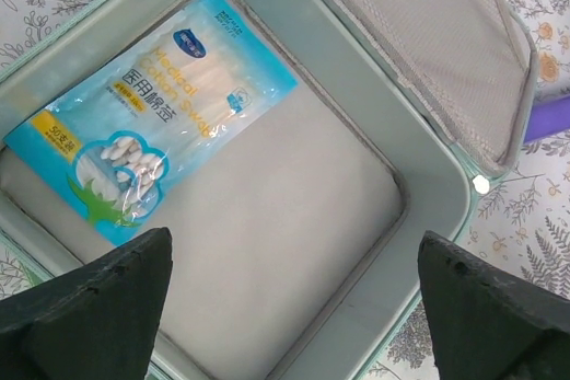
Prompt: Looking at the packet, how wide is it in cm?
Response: approximately 9 centimetres

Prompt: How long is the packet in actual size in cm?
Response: approximately 17 centimetres

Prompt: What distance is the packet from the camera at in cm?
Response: approximately 30 centimetres

